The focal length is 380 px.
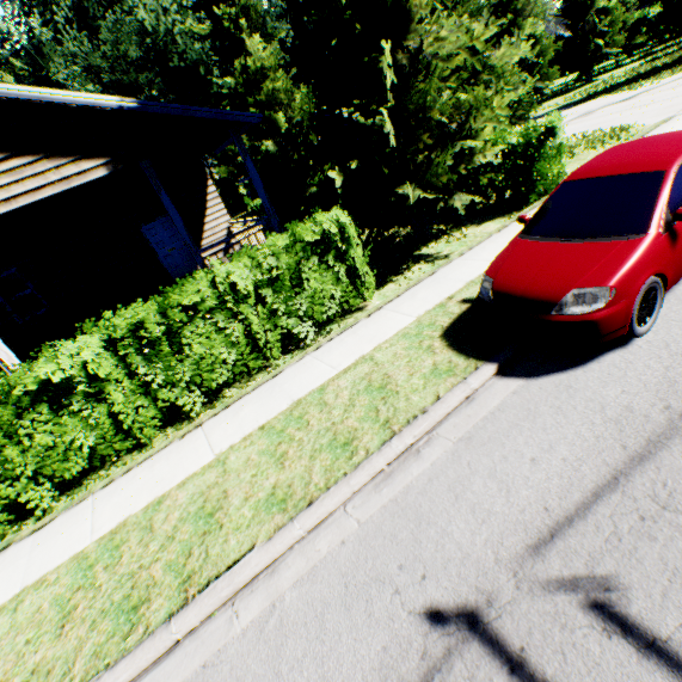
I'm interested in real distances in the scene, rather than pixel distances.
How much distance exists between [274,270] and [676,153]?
231 inches

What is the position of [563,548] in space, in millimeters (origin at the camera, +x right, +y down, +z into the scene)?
(1706, 1598, 2880)

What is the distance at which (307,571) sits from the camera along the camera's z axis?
353 cm

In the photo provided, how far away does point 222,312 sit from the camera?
6.78m

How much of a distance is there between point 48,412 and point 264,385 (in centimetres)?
320

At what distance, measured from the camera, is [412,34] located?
7846mm

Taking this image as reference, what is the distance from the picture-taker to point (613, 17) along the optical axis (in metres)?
26.8

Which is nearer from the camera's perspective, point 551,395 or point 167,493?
point 551,395

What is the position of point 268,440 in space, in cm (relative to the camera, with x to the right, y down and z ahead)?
(-102, 139, 533)

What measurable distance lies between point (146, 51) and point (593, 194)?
189 feet

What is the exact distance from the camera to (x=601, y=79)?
29.1 metres

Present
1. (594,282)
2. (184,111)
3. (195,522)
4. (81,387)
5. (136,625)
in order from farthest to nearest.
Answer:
(184,111)
(81,387)
(195,522)
(594,282)
(136,625)

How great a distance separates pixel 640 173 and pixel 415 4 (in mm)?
5823

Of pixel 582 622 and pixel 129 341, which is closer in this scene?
pixel 582 622

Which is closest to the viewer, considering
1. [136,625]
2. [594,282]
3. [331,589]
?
[331,589]

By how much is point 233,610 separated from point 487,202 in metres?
11.1

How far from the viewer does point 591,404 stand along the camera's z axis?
3934 millimetres

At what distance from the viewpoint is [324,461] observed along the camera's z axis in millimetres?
4536

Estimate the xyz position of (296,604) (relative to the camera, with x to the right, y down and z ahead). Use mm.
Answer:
(-385, 2305, 3296)

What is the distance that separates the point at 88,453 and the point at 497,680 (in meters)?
6.46

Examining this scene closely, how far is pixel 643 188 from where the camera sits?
4.57 meters

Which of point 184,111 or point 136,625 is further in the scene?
point 184,111

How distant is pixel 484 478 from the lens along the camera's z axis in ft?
12.0
